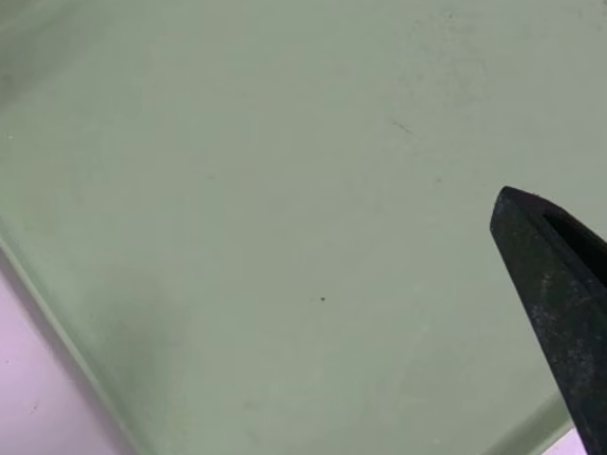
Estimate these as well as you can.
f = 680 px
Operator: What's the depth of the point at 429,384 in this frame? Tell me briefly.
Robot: Approximately 26.4 centimeters.
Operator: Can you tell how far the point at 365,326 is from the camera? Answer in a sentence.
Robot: Its depth is about 26.6 centimeters.
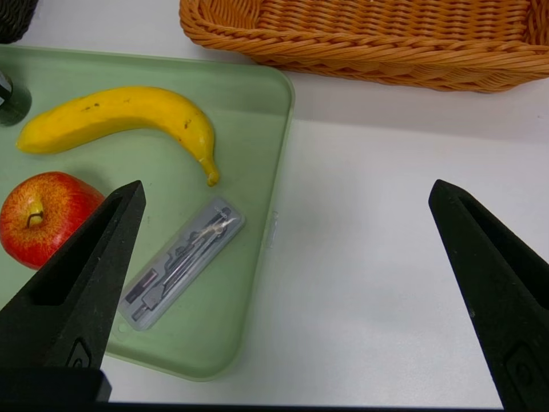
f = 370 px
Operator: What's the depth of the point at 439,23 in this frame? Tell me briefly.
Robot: Approximately 32.3 centimeters.
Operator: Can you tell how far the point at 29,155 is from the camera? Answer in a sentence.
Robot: Its depth is about 35.7 centimeters.
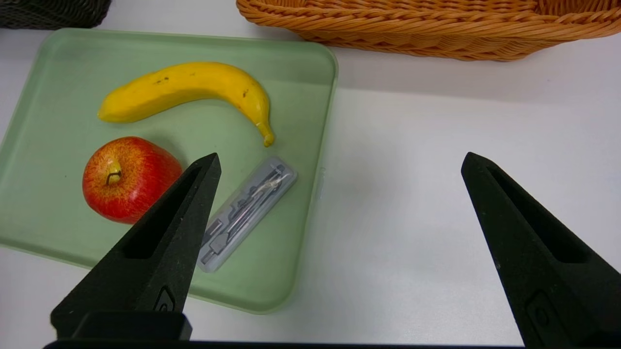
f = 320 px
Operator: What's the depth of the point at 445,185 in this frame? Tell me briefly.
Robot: Approximately 28.3 centimeters.
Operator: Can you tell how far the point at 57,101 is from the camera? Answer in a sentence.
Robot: Its depth is about 38.5 centimeters.
